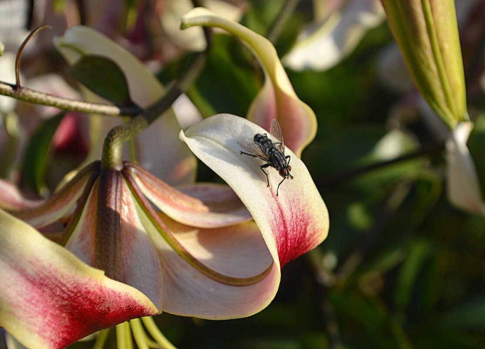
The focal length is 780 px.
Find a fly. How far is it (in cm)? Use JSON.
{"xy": [269, 152], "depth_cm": 16.0}
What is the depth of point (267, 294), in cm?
16.2
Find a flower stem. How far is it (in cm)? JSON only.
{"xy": [145, 118], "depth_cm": 17.6}
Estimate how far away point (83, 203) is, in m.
0.170
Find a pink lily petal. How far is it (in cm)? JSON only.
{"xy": [143, 97], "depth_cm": 20.1}
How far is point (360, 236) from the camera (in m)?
0.285
